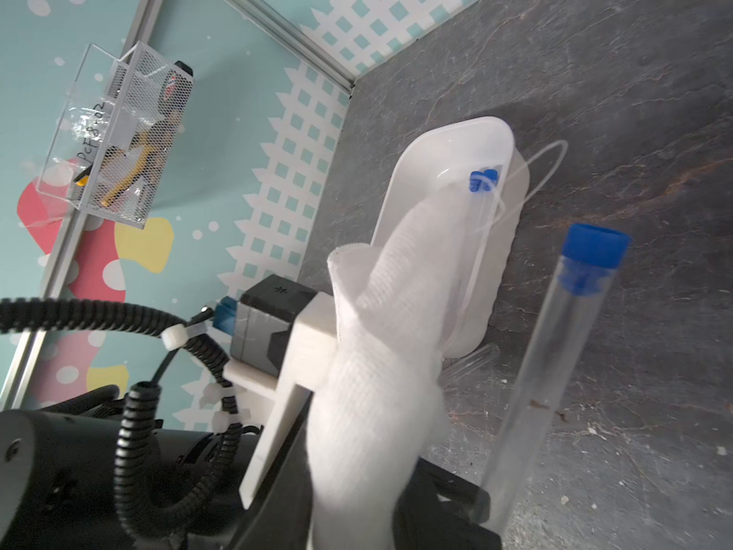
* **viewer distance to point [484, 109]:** 41 centimeters
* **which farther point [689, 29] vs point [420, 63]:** Point [420, 63]
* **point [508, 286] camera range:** 33 centimeters
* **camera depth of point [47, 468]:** 11 centimeters
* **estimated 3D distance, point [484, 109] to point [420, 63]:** 21 centimeters
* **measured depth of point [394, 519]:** 7 centimeters
